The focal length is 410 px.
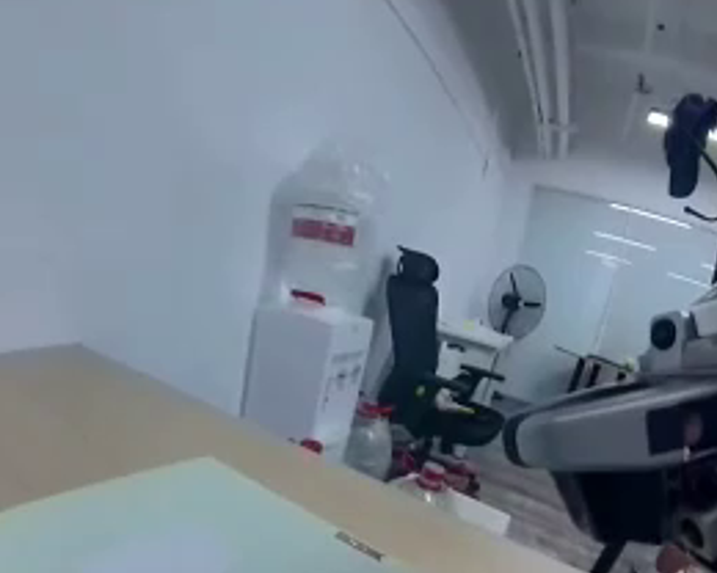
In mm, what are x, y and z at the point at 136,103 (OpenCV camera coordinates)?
(-448, -418, 818)

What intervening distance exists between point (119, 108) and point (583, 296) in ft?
14.505

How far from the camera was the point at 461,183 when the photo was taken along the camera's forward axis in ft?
9.961

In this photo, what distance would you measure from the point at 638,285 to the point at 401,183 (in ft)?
10.710

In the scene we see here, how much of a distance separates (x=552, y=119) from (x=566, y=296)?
1.694 m

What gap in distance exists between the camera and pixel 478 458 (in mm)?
2667

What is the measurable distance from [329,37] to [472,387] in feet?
5.349

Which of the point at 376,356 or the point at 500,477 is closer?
the point at 376,356

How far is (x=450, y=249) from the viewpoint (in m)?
3.081

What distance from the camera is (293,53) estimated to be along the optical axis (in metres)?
1.254

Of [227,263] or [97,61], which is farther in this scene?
[227,263]

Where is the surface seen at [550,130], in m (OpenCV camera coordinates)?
(1.736, -1.448, 3.825)

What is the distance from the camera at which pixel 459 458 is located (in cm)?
237.1

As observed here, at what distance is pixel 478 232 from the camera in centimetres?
372.8

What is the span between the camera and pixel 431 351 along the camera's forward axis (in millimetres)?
2111

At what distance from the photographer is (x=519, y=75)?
160.70 inches

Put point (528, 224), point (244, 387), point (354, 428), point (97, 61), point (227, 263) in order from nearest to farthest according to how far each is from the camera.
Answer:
point (97, 61) → point (227, 263) → point (244, 387) → point (354, 428) → point (528, 224)

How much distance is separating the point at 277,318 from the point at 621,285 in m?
4.066

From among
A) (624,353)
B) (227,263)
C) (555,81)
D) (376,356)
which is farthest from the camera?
(624,353)

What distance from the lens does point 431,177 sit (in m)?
2.469

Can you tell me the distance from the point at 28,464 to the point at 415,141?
7.124 ft

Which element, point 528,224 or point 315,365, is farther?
point 528,224

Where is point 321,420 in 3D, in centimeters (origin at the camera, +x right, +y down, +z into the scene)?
(-10.9, 41.5, 125.2)
